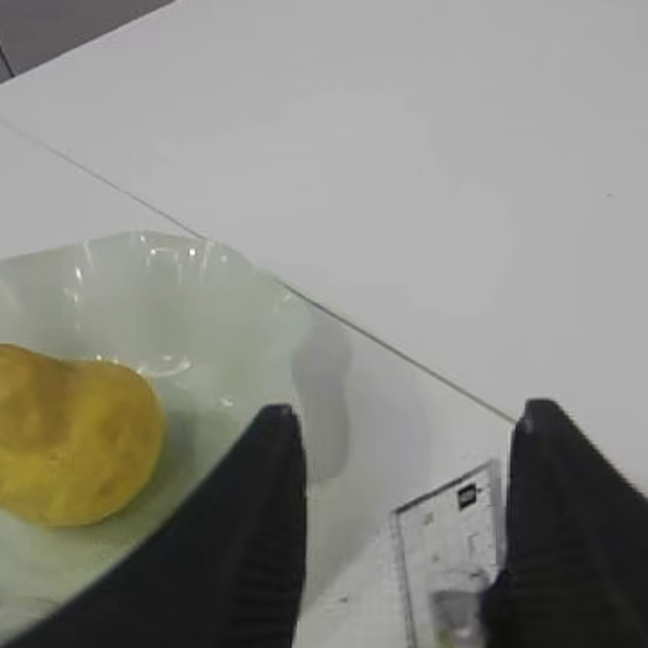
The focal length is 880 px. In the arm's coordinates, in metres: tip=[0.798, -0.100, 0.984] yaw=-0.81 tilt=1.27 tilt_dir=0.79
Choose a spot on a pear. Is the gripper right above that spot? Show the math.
Pear: at (63, 428)
Spot straight below the gripper: below the picture
Gap right in the picture: about -0.152 m
Gap up in the picture: about 0.146 m
Picture right, in the arm's axes = (cos(yaw), sin(yaw)) = (cos(-0.81), sin(-0.81)) = (0.689, -0.724)
Picture up, in the arm's axes = (-sin(yaw), cos(yaw)) = (0.724, 0.689)
Move = gap right * picture right + gap up * picture up = -0.152 * (0.689, -0.724) + 0.146 * (0.724, 0.689) = (0.001, 0.211) m
Target = tip + move = (0.798, -0.100) + (0.001, 0.211) = (0.799, 0.111) m
Distance to move = sqrt(0.001^2 + 0.211^2) = 0.211 m
Lined up (within 0.02 m)? 0.211 >= 0.02, so no
